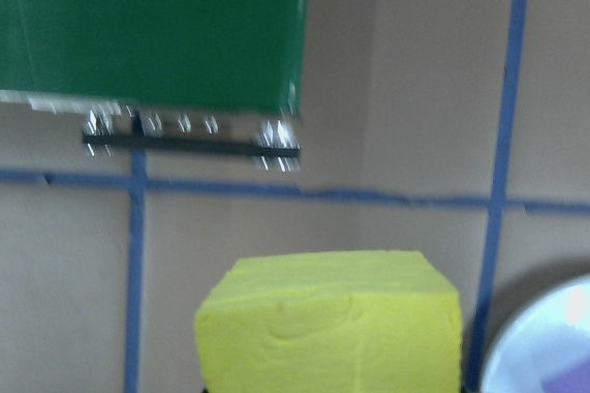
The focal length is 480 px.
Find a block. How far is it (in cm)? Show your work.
Location: (329, 344)
Opposite edges: (196, 346), (461, 346)
Size in the image = 461 - 196 = 265 px
Physical size ≈ 6.5 cm
Distance from the camera = focal length × physical size / size in the image = 480 × 6.5 / 265 = 11.8 cm
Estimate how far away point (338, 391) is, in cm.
11.8
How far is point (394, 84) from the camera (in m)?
0.313
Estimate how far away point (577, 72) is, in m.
0.319
